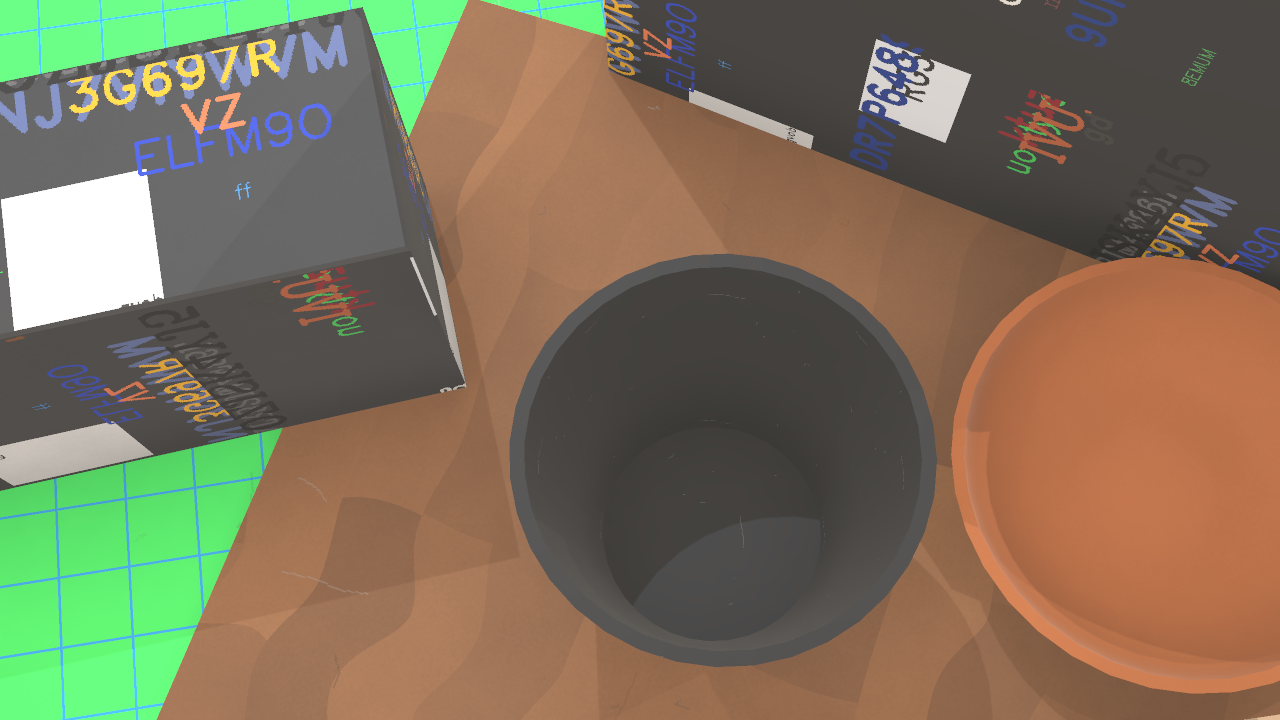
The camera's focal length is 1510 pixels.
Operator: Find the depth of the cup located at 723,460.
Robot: approximately 37.9 centimeters
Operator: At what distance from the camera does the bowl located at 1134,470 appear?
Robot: approximately 37.6 centimeters
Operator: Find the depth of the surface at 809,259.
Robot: approximately 40.0 centimeters
